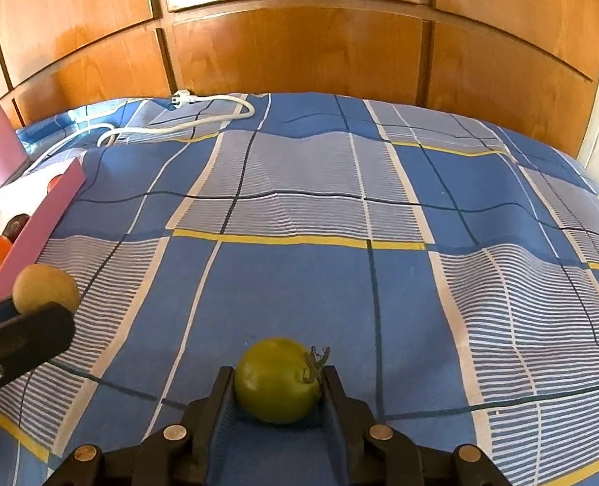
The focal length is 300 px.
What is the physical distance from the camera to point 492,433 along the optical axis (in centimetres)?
8.7

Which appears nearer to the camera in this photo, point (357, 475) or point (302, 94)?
point (357, 475)

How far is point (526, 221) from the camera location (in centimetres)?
19.6

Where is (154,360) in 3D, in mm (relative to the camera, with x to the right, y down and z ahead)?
(-68, 53, 122)

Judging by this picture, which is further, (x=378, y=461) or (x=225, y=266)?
(x=225, y=266)

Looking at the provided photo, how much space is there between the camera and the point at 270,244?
0.181 metres

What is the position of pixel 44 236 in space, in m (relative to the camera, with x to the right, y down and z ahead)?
(-0.213, -0.016, 0.189)

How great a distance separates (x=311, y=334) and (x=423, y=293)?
0.065 m

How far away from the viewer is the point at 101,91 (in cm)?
39.9

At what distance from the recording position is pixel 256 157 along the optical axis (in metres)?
0.261

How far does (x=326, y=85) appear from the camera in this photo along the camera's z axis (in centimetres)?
41.4

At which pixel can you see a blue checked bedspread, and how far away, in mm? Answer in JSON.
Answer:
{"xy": [381, 295], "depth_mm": 151}

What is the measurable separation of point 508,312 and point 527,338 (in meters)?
0.019

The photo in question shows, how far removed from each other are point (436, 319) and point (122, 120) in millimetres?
486

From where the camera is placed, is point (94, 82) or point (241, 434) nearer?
point (241, 434)

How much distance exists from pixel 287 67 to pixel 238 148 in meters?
0.215

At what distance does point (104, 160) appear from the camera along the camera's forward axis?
272mm

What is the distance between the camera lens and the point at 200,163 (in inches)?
10.29
